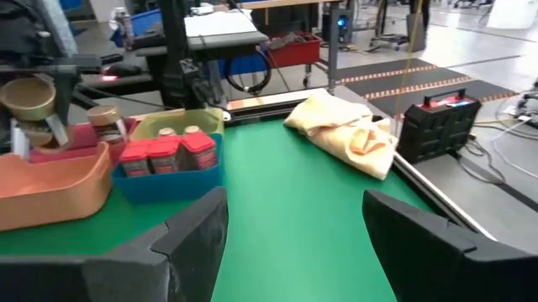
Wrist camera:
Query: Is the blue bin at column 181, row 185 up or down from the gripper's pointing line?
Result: Go down.
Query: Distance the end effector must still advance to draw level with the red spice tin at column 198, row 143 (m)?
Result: Still 0.372 m.
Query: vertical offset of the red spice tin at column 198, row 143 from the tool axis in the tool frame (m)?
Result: The gripper should go 0.102 m down.
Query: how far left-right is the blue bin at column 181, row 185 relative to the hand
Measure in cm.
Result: Should be 16.8 cm to the left.
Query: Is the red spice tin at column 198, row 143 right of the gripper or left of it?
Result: Easy: left.
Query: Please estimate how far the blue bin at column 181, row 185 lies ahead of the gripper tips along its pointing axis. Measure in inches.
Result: I'd say 12.7 in.
